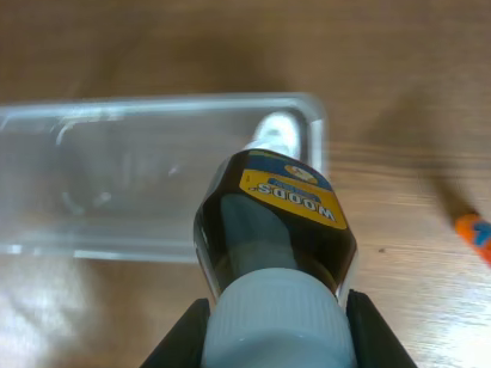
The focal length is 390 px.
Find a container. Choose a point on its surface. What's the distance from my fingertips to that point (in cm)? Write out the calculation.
Where the fingertips would meet: pixel (259, 319), depth ≈ 9.5 cm
Container: pixel (92, 171), depth ≈ 44.1 cm
Ahead = object depth − fingertip depth = 44.1 − 9.5 = 34.6 cm
Right of the fingertips ≈ -19.1 cm
Down from the fingertips ≈ -4.1 cm
Straight-line distance = √(ahead² + right² + down²) = √(34.6² + (-19.1)² + (-4.1)²) = 39.7 cm
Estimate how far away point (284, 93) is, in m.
0.384
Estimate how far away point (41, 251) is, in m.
0.472
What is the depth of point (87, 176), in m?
0.443
